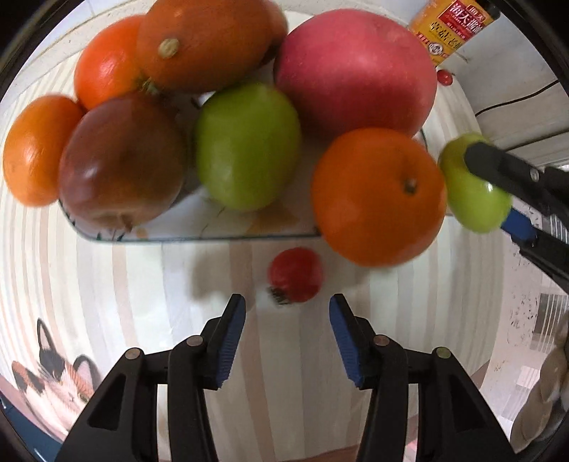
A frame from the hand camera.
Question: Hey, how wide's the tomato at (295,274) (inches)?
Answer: About 1.3 in across.

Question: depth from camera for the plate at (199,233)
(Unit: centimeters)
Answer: Estimated at 12.4 cm.

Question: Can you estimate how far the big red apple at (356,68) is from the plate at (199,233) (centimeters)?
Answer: They're about 12.1 cm apart.

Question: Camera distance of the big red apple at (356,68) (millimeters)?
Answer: The big red apple at (356,68) sits about 68 mm away.

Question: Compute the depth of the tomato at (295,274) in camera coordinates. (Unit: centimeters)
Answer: About 11.9 cm from the camera.

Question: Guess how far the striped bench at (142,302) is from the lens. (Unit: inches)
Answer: I'd say 4.5 in.

